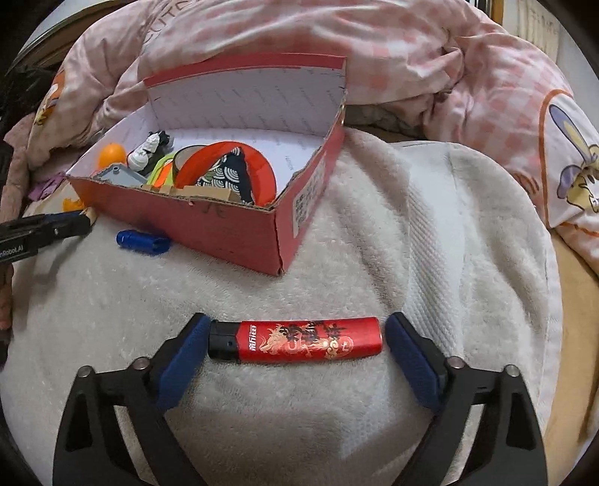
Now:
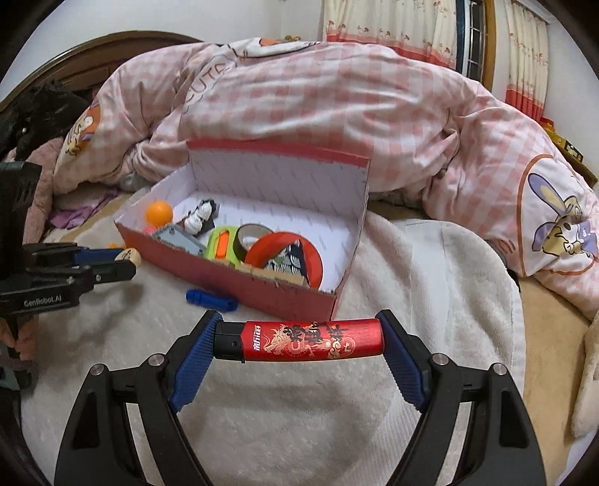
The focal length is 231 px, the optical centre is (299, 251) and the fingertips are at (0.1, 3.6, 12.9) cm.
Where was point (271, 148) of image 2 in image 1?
[228, 64]
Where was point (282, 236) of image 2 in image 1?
[221, 147]
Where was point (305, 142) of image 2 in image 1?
[266, 50]
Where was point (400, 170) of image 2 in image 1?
[389, 77]
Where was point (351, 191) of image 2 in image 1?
[326, 100]
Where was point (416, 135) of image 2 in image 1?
[408, 41]
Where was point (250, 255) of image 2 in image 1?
[181, 176]
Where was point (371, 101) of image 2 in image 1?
[347, 4]
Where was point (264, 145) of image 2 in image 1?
[221, 62]
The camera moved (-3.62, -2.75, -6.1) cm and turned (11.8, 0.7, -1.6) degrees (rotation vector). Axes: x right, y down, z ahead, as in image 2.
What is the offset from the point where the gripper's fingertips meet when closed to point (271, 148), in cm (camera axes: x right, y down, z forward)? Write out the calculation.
Same point in image 1: (228, 64)
Lens distortion: too large to triangulate
Estimated depth ≈ 26.7 cm
Right of the camera ≈ -3.5 cm
Down from the camera ≈ -12.9 cm
Offset = (right, down, depth) − fingertips = (-3.5, -12.9, 26.7) − (0.1, 3.6, 12.9) = (-3.6, -16.5, 13.8) cm
Is that point where the fingertips would close? no
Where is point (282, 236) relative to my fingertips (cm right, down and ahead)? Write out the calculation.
Same point in image 1: (221, 147)
Lens distortion: too large to triangulate
Estimated depth ≈ 20.7 cm
Right of the camera = (x − centre x) × depth ÷ focal length = (282 − 299) × 20.7 ÷ 231 = -1.5 cm
Down from the camera = (y − centre y) × depth ÷ focal length = (236 − 251) × 20.7 ÷ 231 = -1.3 cm
Offset = (right, down, depth) − fingertips = (-1.5, -1.3, 20.7) − (0.1, 3.6, 12.9) = (-1.6, -4.9, 7.8) cm
Is that point where the fingertips would close? no
